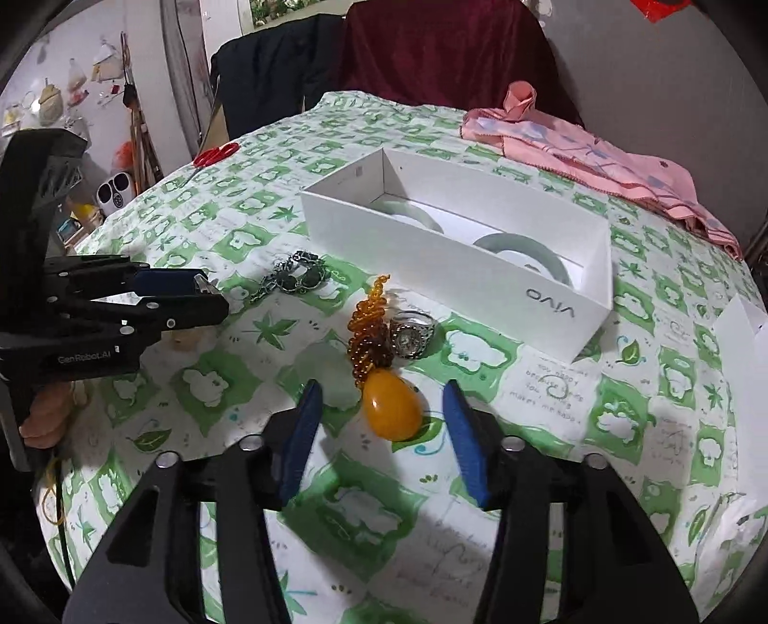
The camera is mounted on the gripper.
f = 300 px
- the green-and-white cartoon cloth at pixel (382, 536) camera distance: 8.9 cm
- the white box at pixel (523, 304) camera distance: 12.9 cm
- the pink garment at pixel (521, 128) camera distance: 35.5 cm
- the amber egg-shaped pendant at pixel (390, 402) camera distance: 11.3 cm
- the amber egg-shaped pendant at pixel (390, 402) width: 2.3 cm
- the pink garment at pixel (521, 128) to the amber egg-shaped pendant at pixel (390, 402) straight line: 45.9 cm
